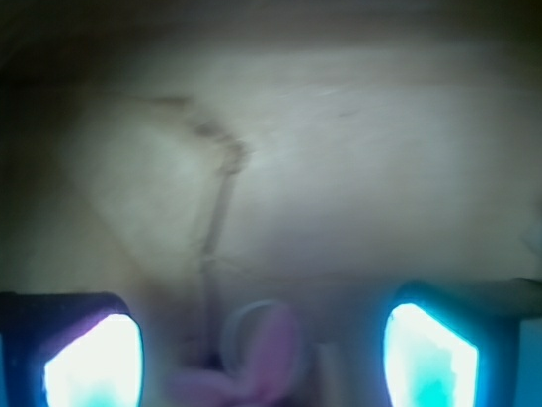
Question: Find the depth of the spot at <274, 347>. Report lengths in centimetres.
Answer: ~10.0 centimetres.

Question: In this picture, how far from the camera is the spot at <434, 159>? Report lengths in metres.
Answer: ~0.096 metres.

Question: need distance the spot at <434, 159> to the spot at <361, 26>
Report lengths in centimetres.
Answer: ~4.4 centimetres.

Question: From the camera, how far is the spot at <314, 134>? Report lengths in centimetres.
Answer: ~9.9 centimetres.

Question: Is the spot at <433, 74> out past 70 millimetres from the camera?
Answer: Yes.

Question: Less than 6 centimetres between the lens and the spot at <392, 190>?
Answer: No.

